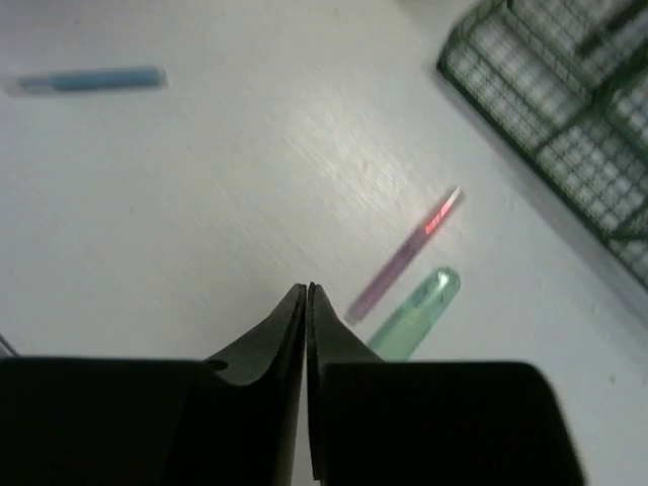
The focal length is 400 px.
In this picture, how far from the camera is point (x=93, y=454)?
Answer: 1.1 in.
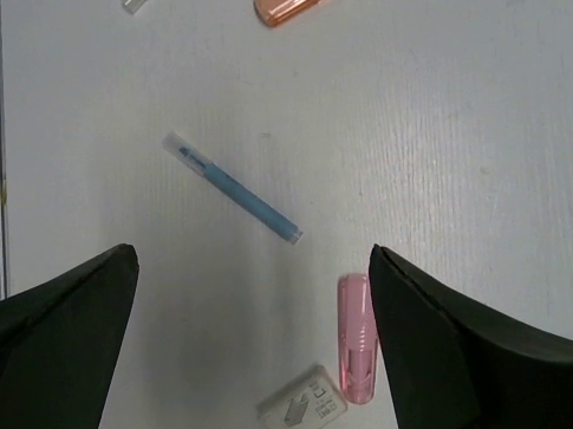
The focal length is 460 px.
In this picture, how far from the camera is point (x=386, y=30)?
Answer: 12.8 in.
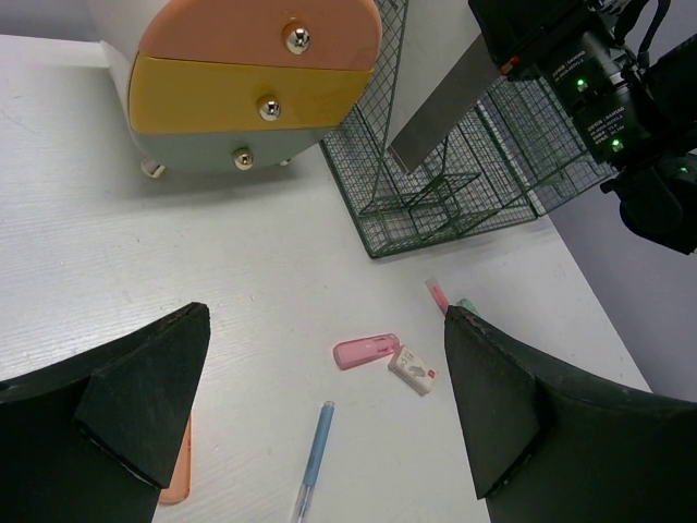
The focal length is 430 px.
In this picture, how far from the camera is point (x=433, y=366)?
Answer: 20.7 in.
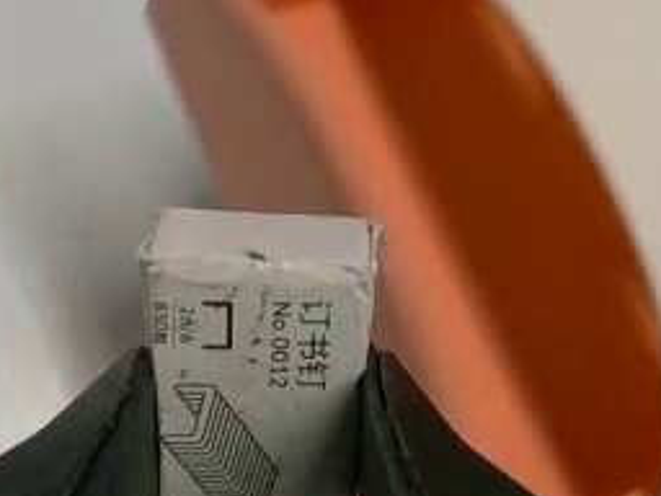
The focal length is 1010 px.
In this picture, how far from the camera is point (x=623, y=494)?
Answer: 11.5 in.
